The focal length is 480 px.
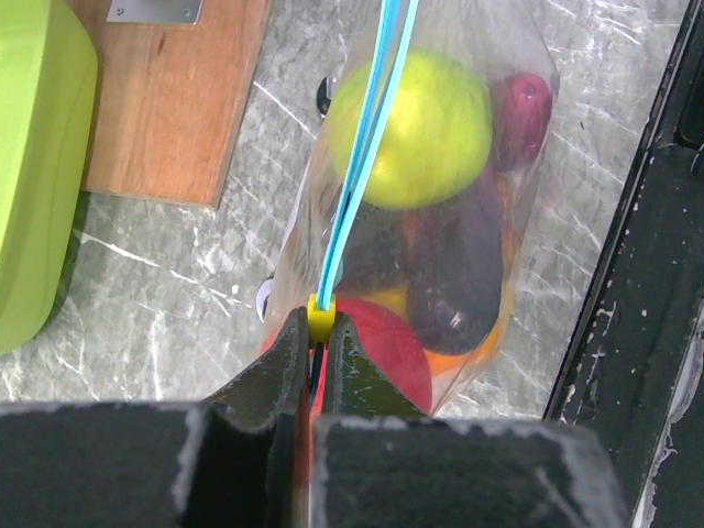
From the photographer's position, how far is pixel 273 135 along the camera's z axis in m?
0.42

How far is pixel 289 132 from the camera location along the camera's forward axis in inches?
16.36

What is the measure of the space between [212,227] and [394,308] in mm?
266

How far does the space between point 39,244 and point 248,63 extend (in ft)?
0.76

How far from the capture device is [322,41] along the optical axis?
1.409 feet

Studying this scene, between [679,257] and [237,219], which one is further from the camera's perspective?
[237,219]

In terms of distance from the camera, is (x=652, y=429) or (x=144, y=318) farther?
(x=144, y=318)

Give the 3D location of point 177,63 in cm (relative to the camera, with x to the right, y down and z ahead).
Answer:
(-16.2, -18.7, 43.8)

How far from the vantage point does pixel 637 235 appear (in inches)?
13.56

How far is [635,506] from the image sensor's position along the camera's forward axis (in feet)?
1.00

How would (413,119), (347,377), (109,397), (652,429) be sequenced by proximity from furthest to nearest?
1. (109,397)
2. (652,429)
3. (413,119)
4. (347,377)

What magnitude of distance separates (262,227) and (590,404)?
0.926 feet

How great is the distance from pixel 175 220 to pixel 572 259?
32.8cm

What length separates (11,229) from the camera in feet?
1.10

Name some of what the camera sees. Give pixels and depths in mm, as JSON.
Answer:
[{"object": "yellow slider", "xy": [320, 319], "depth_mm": 130}, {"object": "green pear", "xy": [415, 132], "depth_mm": 182}, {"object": "dark eggplant", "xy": [460, 281], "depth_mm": 193}]

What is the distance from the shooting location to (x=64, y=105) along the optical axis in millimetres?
387

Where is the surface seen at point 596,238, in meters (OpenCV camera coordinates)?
(0.180, -0.019, 0.351)

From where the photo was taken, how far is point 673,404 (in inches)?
12.38
